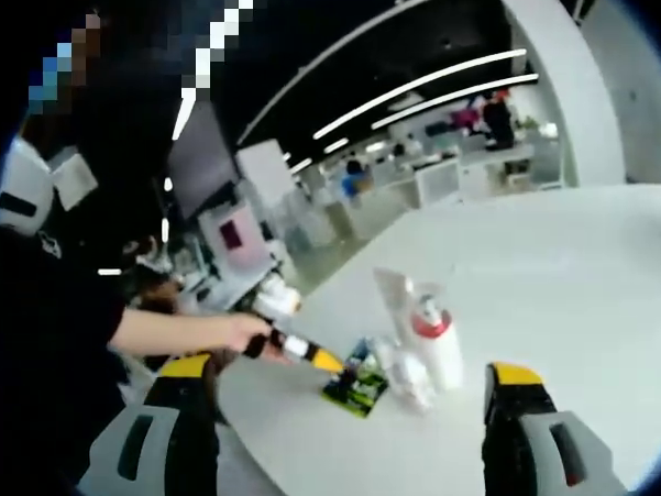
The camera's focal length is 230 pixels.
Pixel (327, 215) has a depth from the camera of 3.74 m.
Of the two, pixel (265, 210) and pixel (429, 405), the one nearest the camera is pixel (429, 405).
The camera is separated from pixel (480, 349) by 0.28 m.
